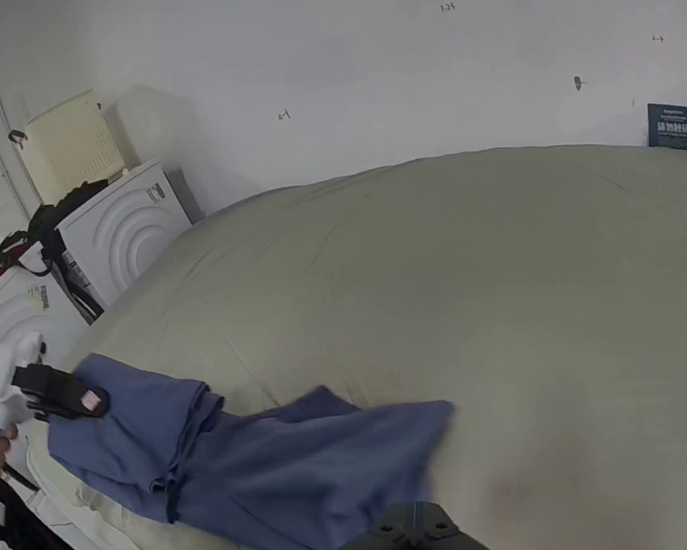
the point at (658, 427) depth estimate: 19.1 cm
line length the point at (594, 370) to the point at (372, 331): 25.5 cm
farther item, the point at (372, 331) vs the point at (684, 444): The point at (372, 331)
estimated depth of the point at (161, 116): 146.4 cm
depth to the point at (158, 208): 142.4 cm
